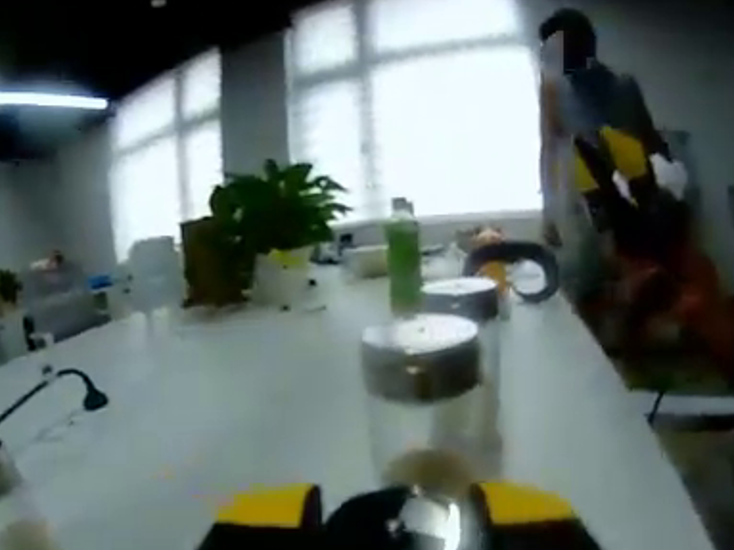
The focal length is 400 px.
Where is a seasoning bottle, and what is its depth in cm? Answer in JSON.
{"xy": [418, 361], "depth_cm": 15.9}
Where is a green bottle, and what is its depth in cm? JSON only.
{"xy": [401, 229], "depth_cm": 71.5}
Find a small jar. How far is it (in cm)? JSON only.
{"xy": [397, 543], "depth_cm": 9.4}
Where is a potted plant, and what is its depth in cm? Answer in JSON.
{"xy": [275, 213], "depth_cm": 93.2}
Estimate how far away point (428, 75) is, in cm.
229.8
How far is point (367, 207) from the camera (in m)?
2.642
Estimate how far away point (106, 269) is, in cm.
359.1
